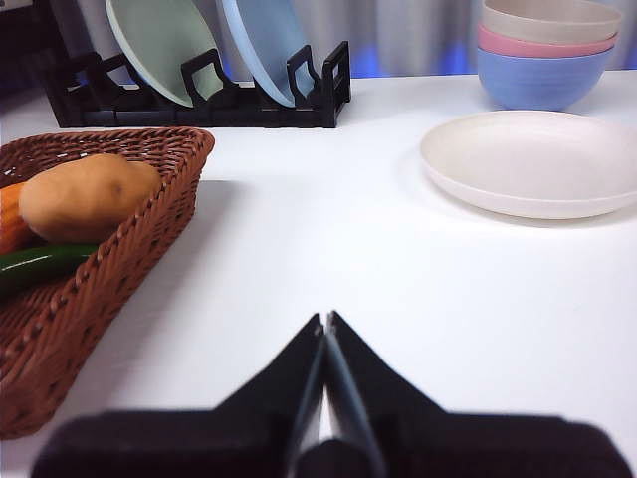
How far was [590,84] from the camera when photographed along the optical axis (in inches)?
19.92

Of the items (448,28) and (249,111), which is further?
(448,28)

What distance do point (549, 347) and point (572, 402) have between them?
0.118 feet

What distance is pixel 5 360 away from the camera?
0.610ft

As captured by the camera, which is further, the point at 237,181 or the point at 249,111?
the point at 249,111

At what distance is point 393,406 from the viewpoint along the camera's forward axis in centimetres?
8.0

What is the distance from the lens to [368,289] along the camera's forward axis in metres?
0.305

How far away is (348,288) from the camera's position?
308mm

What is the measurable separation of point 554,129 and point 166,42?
1.627ft

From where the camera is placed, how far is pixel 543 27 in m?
0.461

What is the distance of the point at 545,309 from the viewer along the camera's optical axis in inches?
10.87

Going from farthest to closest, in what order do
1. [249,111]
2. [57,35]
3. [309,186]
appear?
[57,35], [249,111], [309,186]

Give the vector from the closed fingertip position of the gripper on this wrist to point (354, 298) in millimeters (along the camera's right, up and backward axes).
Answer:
(19, -15, -165)

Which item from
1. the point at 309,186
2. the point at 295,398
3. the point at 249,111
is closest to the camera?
the point at 295,398

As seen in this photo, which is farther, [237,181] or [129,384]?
[237,181]

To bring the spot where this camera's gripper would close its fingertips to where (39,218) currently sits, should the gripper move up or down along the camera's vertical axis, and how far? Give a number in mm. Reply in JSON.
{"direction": "up", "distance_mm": 39}

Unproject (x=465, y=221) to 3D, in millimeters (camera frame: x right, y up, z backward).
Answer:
(112, 13, -364)

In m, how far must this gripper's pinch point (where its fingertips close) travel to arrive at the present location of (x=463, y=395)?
0.133

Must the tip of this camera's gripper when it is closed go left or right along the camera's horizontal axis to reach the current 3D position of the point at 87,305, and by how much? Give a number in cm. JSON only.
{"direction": "left", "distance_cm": 12.2}

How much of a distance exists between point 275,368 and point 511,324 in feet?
0.702

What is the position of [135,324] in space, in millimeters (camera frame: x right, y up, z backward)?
(-124, -56, -294)

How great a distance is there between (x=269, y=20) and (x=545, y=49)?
34.2cm

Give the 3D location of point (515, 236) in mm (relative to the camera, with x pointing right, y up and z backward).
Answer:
(143, 1, -342)

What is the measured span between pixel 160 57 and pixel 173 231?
0.336m

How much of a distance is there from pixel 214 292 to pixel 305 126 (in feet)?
1.059

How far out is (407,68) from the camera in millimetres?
747

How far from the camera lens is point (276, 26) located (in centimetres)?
60.9
